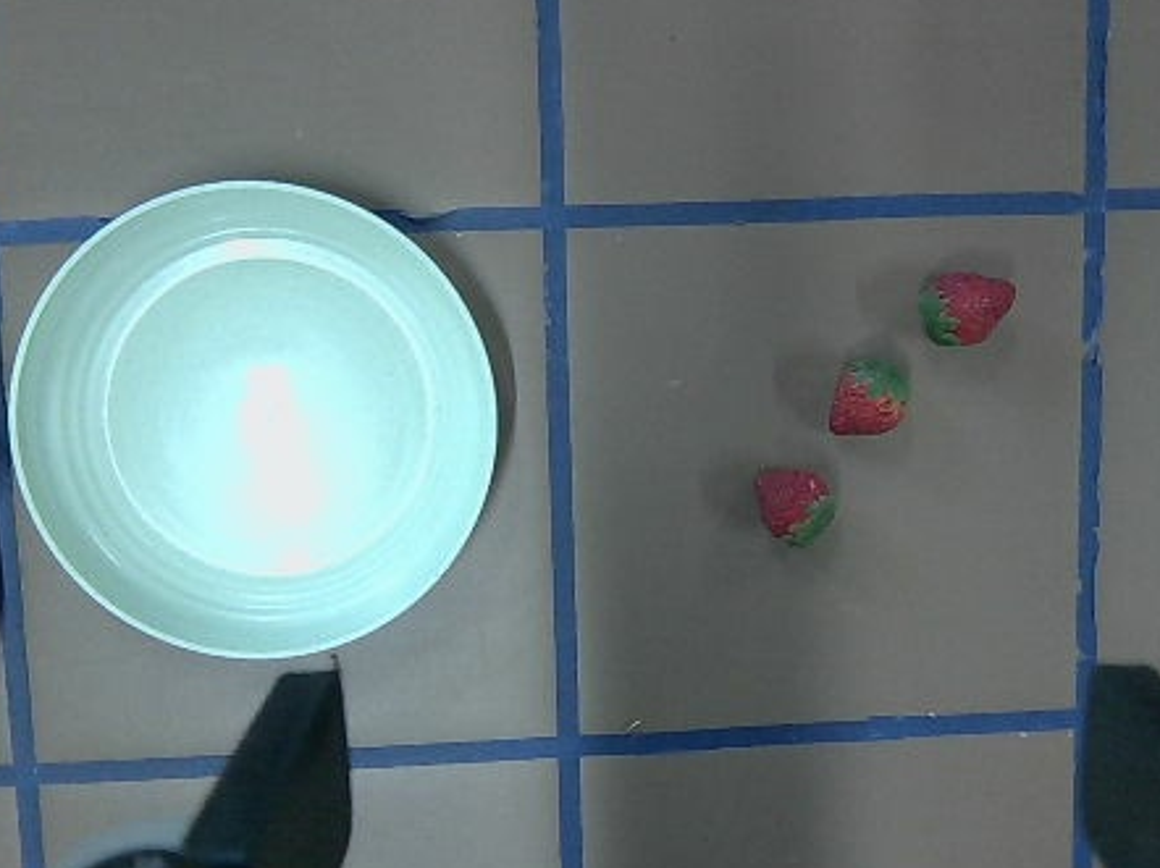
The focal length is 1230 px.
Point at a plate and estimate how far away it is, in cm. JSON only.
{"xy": [255, 415], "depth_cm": 51.8}
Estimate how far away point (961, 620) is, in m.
0.56
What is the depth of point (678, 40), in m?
0.52
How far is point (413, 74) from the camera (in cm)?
51.5
